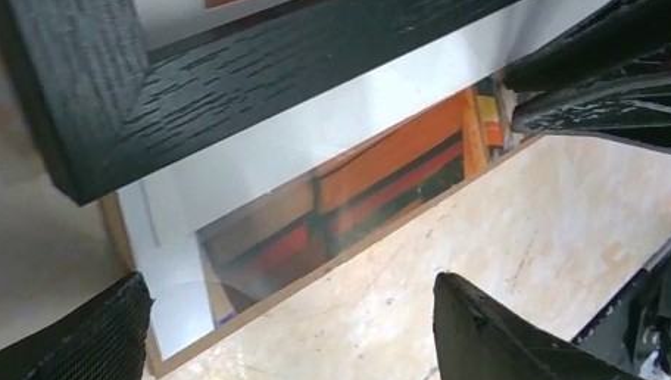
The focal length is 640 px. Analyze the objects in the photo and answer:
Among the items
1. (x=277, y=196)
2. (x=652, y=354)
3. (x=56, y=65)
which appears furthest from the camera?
(x=652, y=354)

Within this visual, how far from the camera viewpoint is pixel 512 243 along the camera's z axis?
288 mm

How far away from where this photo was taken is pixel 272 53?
0.443 ft

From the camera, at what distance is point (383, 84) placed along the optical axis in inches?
7.45

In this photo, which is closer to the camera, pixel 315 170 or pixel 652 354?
pixel 315 170

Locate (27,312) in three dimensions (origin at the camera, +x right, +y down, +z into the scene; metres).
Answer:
(-0.067, 0.027, 0.133)

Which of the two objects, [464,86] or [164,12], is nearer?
[164,12]

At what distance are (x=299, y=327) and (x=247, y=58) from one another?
0.101m

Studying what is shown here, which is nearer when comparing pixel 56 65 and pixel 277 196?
pixel 56 65

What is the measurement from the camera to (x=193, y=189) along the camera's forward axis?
15.3cm

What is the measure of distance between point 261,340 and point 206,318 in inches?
1.02

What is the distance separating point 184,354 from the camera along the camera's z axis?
0.169 meters

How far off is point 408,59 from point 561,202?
150 mm

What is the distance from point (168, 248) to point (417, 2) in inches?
3.42

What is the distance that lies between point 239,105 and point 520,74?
0.131m

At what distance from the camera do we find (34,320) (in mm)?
135

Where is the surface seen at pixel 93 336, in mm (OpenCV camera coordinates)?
(-41, 25, 104)

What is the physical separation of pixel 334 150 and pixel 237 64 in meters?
0.060

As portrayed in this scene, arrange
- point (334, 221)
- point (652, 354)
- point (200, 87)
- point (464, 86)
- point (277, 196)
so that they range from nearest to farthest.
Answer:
point (200, 87)
point (277, 196)
point (334, 221)
point (464, 86)
point (652, 354)

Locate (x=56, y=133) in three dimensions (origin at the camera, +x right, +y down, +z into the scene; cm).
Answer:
(-4.9, -1.0, 10.8)

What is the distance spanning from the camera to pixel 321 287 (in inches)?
8.00

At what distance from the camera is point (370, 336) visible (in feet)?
0.760

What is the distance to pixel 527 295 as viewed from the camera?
1.042 ft
